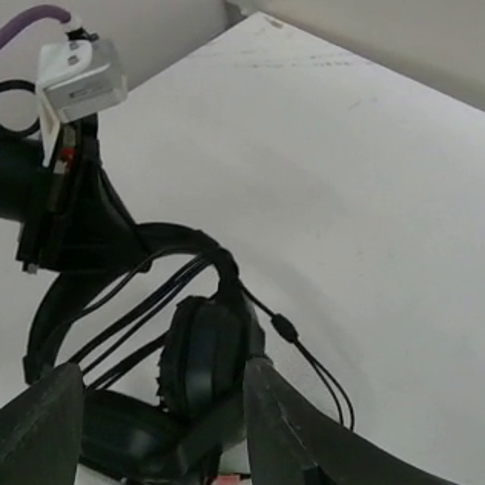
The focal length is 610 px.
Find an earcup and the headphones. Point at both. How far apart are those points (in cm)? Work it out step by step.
Earcup: at (203, 356), depth: about 34.0 cm
Headphones: at (161, 448), depth: about 32.3 cm
Offset in the image plane: about 5.2 cm
Depth offset = 34.0 - 32.3 = 1.7 cm
Total distance = sqrt(offset in the image plane^2 + depth offset^2) = sqrt(5.2^2 + 1.7^2) = 5.5 cm
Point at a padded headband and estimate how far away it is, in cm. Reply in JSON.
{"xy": [69, 295], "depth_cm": 43.7}
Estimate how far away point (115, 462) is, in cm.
33.3
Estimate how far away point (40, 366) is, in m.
0.423
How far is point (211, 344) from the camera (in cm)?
34.4
